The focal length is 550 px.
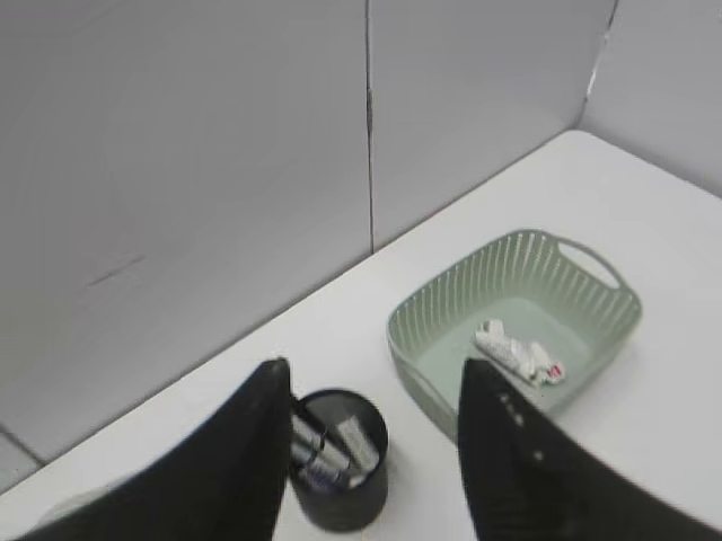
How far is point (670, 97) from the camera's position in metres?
0.72

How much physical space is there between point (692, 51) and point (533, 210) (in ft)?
0.86

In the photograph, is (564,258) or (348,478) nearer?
(348,478)

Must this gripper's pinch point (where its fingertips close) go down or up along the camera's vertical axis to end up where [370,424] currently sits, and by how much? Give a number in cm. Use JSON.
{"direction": "down", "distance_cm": 9.7}

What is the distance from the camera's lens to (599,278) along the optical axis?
52.4cm

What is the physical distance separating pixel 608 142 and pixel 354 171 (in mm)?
456

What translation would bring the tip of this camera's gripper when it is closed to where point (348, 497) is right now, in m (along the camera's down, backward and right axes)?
(0.135, -0.261, -0.012)

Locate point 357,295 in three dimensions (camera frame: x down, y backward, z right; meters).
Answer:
(0.053, -0.617, -0.005)

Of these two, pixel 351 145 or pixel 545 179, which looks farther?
pixel 545 179

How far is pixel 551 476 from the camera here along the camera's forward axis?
75mm

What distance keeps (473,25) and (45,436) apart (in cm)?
54.7

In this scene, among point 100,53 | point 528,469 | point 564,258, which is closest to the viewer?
point 528,469

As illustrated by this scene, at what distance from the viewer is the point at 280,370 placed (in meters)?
0.11

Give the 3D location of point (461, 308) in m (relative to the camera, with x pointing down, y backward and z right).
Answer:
(0.060, -0.557, 0.101)

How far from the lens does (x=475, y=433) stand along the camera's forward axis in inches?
4.05

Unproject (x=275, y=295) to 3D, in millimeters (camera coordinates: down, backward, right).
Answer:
(50, -589, -91)

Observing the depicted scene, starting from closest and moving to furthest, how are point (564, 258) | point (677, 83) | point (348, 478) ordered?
point (348, 478), point (564, 258), point (677, 83)

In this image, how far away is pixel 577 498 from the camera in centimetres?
7.0

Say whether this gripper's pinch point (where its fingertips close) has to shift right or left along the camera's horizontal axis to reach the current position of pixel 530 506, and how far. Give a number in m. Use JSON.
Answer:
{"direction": "right", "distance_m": 0.020}

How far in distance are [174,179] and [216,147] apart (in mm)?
41

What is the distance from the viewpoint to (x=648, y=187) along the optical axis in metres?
0.72

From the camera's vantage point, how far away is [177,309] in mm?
505

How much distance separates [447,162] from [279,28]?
312 millimetres

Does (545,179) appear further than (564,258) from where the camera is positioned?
Yes

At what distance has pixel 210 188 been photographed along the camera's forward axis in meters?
0.45

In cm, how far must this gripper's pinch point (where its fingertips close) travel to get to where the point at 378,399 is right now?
42.3

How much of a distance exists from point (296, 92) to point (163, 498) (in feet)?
1.38
